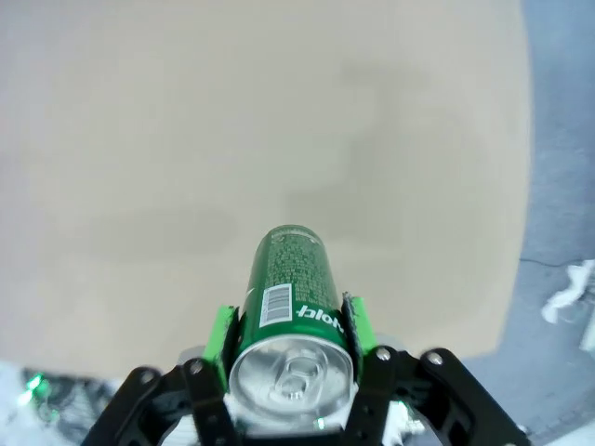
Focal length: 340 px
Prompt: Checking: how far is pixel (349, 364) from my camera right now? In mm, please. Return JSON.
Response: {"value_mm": 115}

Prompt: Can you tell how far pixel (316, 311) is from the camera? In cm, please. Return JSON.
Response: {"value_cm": 12.7}

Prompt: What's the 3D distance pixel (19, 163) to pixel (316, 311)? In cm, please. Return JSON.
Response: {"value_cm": 39.6}

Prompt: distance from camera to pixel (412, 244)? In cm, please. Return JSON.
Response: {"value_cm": 33.5}

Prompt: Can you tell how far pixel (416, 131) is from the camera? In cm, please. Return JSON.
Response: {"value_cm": 29.3}

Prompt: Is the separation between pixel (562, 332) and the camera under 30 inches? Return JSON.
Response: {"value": false}

